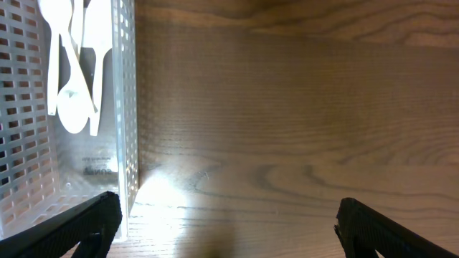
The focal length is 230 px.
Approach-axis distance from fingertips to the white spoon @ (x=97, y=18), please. 228 mm
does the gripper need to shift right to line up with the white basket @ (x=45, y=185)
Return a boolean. false
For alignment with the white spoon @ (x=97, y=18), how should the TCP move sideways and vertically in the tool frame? left by 154 mm and up by 76 mm
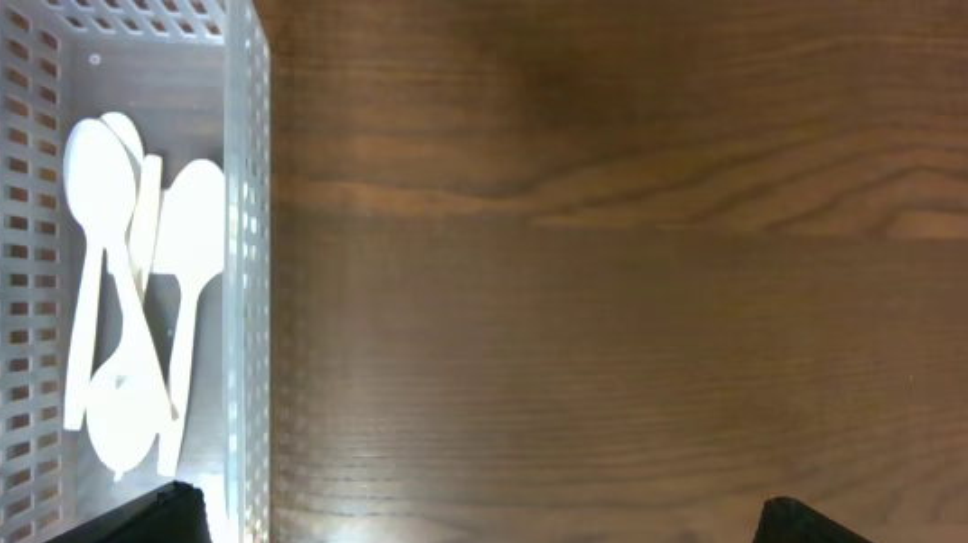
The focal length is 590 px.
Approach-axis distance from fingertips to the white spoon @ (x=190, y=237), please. 229 mm
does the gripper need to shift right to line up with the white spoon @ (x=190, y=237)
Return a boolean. false
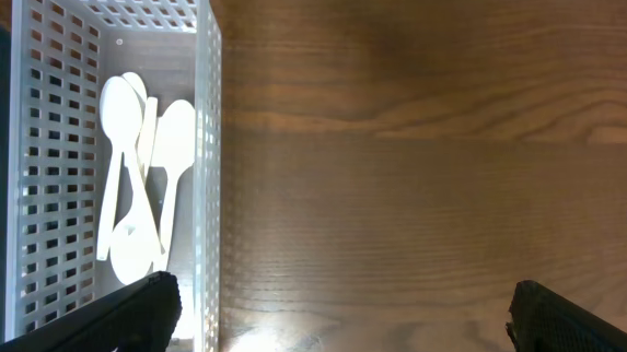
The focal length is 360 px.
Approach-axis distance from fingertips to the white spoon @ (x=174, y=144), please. 228 mm
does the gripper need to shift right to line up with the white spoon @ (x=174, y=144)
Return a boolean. false
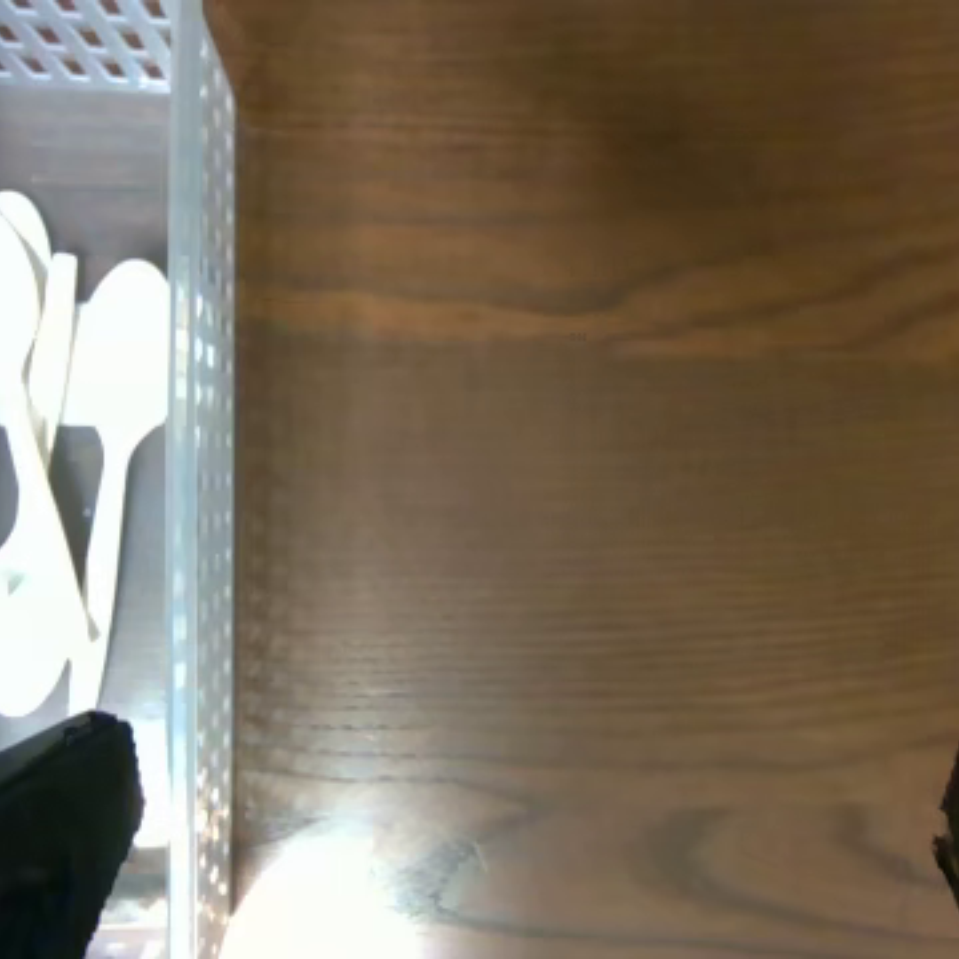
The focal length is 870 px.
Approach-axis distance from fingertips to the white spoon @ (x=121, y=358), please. 230 mm
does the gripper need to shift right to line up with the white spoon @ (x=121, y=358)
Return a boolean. false
